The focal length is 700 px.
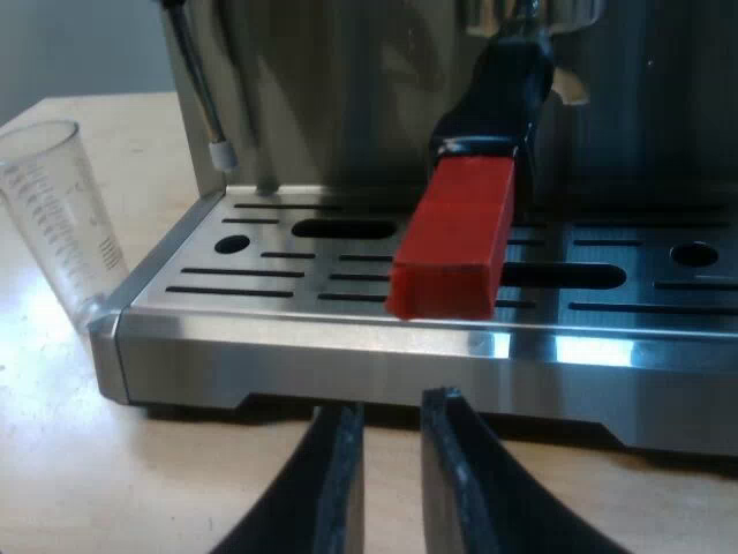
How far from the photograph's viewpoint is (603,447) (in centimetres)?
29.7

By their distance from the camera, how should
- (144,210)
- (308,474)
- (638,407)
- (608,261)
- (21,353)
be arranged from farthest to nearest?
(144,210) > (21,353) > (608,261) > (638,407) > (308,474)

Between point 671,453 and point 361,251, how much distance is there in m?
0.163

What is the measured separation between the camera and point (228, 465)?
1.053ft

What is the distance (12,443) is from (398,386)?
8.02 inches

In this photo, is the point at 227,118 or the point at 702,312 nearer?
the point at 702,312

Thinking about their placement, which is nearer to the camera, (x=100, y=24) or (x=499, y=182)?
(x=499, y=182)

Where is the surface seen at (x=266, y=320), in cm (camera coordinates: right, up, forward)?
(-5.0, -1.4, 31.2)

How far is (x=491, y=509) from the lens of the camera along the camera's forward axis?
0.078 meters

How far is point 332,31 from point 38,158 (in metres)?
0.159

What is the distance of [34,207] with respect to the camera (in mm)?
369

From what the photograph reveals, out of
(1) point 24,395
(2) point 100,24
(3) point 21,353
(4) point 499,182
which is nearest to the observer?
(4) point 499,182

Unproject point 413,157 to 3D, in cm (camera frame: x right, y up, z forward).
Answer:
(1.8, 7.1, 37.7)

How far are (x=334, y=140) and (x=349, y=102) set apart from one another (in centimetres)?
2.4

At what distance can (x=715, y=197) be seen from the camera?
334 millimetres

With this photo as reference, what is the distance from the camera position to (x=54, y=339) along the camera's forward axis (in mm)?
420

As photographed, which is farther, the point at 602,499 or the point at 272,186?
the point at 272,186

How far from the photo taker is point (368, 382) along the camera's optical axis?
0.298 meters

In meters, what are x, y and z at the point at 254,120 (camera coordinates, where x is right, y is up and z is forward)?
(-0.069, 0.094, 0.391)

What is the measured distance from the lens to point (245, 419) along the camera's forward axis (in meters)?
0.342

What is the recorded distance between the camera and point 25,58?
2.711 feet

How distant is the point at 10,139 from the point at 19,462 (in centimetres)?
17.3

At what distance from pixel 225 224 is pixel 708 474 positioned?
26.2cm
